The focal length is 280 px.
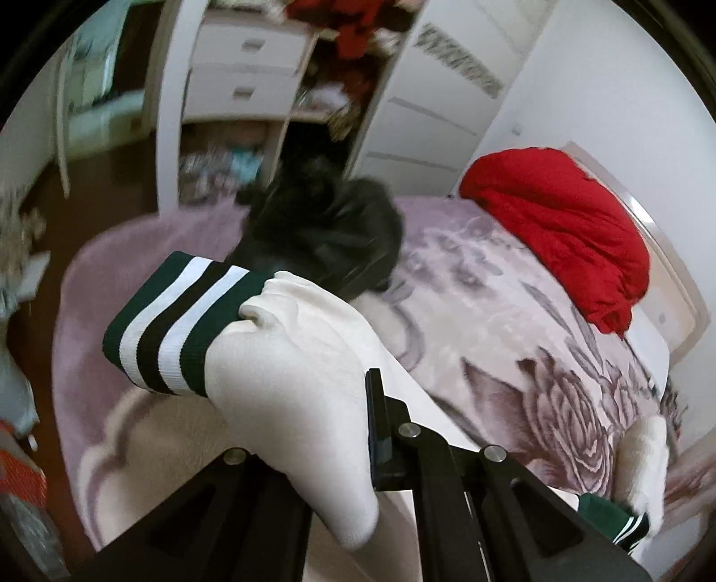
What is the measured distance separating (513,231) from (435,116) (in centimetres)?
75.1

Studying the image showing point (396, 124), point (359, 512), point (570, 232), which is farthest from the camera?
point (396, 124)

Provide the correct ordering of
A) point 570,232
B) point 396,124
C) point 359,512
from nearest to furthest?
point 359,512 < point 570,232 < point 396,124

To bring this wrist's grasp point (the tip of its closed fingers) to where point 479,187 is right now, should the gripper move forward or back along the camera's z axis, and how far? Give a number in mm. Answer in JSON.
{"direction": "forward", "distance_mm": 810}

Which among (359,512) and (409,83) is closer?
(359,512)

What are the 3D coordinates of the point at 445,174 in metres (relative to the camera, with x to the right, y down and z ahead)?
(0.556, -0.817, 1.561)

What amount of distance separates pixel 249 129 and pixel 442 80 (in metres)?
0.906

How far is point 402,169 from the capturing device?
1365mm

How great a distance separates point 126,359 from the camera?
3.01 inches

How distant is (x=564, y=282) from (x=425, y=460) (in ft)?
3.350

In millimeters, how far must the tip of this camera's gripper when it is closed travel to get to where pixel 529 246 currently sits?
978

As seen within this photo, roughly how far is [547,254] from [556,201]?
0.228 m

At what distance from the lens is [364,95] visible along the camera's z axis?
97.4 centimetres

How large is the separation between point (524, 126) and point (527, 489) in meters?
1.924

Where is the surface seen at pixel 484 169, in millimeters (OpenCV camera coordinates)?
(503, -528, 920)

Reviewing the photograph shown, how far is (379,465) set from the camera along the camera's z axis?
0.071 meters

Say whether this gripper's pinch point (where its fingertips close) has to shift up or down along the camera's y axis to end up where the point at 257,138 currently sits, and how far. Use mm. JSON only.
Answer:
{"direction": "up", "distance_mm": 737}

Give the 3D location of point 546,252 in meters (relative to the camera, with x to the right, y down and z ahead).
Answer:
(0.682, -0.185, 0.822)

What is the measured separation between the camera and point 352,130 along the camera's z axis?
43.58 inches

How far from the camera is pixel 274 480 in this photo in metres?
0.062

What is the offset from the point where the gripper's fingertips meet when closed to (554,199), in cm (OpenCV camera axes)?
(75.4, -43.0, 67.8)

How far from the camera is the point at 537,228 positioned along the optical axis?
0.844 meters

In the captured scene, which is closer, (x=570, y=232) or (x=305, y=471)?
(x=305, y=471)

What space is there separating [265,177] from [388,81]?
2.276 feet

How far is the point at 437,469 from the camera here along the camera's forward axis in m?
0.063

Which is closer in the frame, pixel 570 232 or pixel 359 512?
pixel 359 512

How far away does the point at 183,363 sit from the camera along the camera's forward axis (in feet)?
0.257
